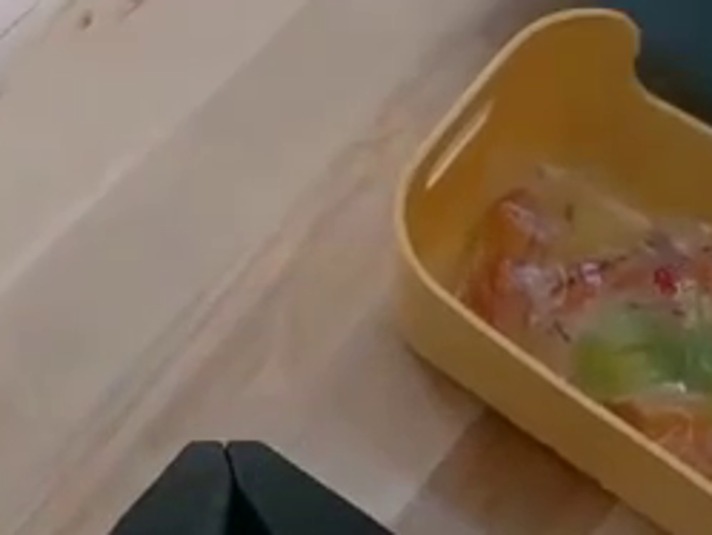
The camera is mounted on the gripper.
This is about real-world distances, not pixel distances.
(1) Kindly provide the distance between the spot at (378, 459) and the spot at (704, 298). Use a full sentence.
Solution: The segment joining the spot at (378, 459) and the spot at (704, 298) has a length of 4.0 in.
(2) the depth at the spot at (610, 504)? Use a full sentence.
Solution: Along the camera's viewing axis, the spot at (610, 504) is 11.2 in out.
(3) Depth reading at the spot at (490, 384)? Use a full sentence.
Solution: The spot at (490, 384) is at a depth of 10.5 in.
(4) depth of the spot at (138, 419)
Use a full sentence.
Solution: Judging by eye, the spot at (138, 419) is 10.6 in from the camera.
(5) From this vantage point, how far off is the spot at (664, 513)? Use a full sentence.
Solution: The spot at (664, 513) sits 10.5 in from the camera.
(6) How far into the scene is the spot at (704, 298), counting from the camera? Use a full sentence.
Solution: Along the camera's viewing axis, the spot at (704, 298) is 11.2 in out.
